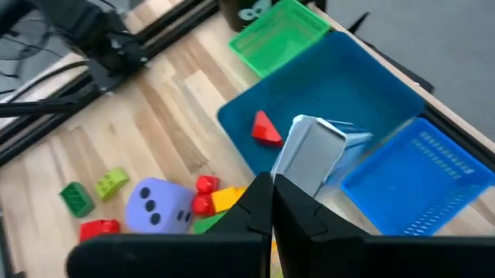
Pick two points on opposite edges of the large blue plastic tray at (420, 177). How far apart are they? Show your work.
True size ≈ 15.1 cm
Edge pixels: (371, 220), (458, 146)
Size in the image = √((458 - 371)² + (220 - 146)²) = 114 px
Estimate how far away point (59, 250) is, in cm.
44.9
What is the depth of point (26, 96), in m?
0.601
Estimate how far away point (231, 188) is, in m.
0.395
